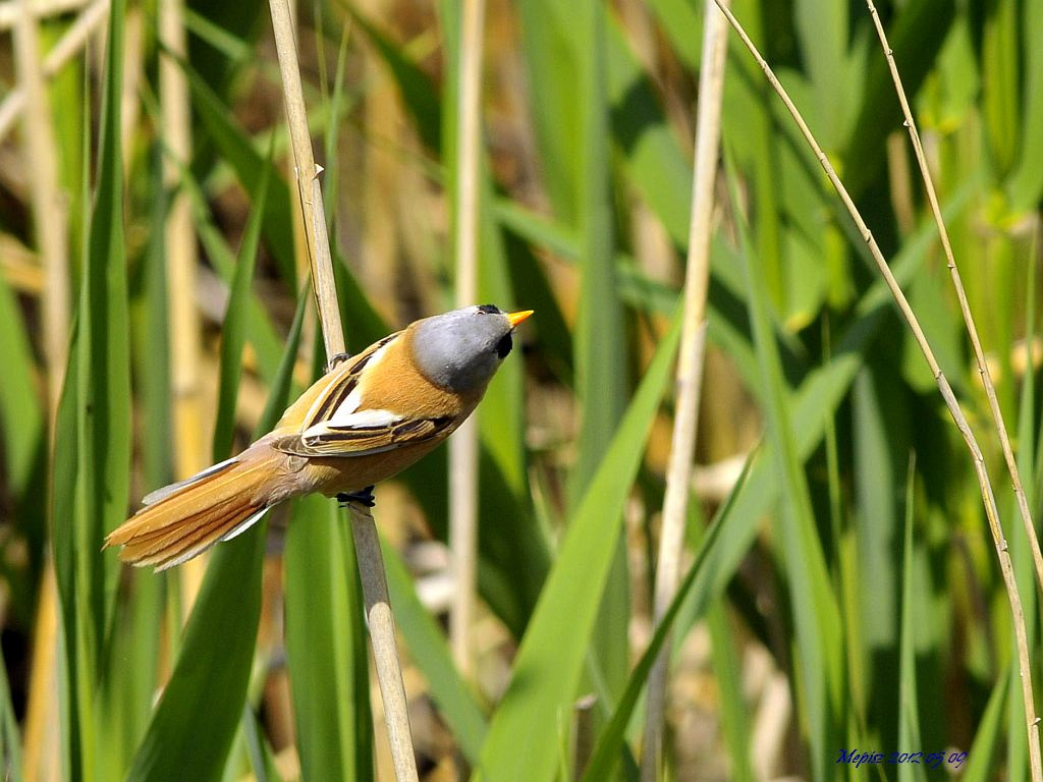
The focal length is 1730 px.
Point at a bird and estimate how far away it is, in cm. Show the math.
Pixel: (332, 436)
Endpoints: (122, 558), (532, 311)
Apparent size = √((532 − 122)² + (558 − 311)²) = 479 px
Physical size ≈ 13.8 cm
Depth = focal length × physical size / apparent size = 1730 × 13.8 / 479 = 49.8 cm
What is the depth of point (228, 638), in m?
0.454
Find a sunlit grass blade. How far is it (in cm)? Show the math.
Pixel: (237, 324)
Endpoints: (217, 460), (269, 154)
Apparent size = √((269 − 217)² + (460 − 154)²) = 310 px
Physical size ≈ 8.6 cm
Depth = focal length × physical size / apparent size = 1730 × 8.6 / 310 = 48.0 cm
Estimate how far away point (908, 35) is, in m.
0.571
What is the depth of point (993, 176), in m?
0.618
